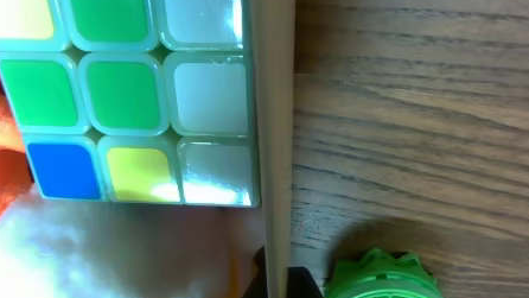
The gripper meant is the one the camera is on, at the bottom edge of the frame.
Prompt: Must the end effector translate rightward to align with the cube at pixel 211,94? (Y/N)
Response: N

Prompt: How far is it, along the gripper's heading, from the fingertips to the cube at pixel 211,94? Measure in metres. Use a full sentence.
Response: Depth-wise, along the approach, the cube at pixel 211,94 lies in front of the fingers by 0.007 m.

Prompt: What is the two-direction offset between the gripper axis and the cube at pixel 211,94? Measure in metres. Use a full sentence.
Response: The alignment correction needed for the cube at pixel 211,94 in the gripper's frame is 0.014 m left and 0.047 m up.

